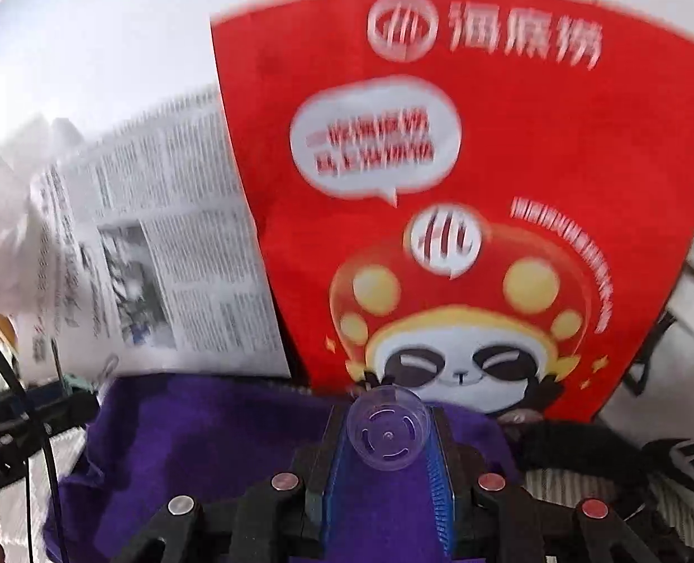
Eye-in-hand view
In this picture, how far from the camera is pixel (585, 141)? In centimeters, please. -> 10.7
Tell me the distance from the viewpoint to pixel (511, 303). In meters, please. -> 0.157
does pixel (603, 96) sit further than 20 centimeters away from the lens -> No.
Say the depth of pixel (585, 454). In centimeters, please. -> 17.3
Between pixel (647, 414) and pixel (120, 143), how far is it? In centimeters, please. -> 39.0
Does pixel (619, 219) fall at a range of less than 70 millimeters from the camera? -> No.
